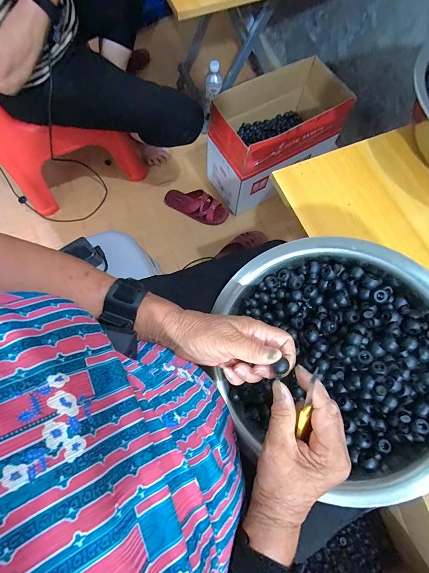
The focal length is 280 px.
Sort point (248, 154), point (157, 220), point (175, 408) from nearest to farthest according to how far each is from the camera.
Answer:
1. point (175, 408)
2. point (248, 154)
3. point (157, 220)

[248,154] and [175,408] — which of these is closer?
[175,408]

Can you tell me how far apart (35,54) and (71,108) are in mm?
141

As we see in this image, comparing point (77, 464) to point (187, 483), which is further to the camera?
point (187, 483)

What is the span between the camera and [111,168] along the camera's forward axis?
1074mm

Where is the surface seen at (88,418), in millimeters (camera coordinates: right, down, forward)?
(-76, 80, 167)

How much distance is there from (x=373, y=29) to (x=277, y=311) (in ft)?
3.254

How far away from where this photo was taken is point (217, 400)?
0.320m

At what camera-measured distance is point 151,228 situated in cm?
100.2

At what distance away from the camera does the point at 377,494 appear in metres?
0.288

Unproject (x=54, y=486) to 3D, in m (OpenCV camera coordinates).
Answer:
(-0.081, 0.102, 0.141)

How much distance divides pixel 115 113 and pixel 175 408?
82.6 cm

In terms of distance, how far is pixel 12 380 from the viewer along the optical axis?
0.152 m

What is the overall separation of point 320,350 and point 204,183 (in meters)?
0.846

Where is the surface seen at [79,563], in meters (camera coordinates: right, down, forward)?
(-0.065, 0.132, 0.133)

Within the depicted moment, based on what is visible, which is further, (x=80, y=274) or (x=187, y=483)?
(x=80, y=274)

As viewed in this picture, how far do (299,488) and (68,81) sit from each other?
93.0 centimetres

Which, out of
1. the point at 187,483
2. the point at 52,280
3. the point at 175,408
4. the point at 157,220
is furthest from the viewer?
the point at 157,220

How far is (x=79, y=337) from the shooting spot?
0.645 ft

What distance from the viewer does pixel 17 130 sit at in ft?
2.373

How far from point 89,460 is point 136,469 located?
0.037 metres

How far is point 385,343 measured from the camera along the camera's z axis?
309 mm

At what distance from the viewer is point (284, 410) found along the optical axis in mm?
261
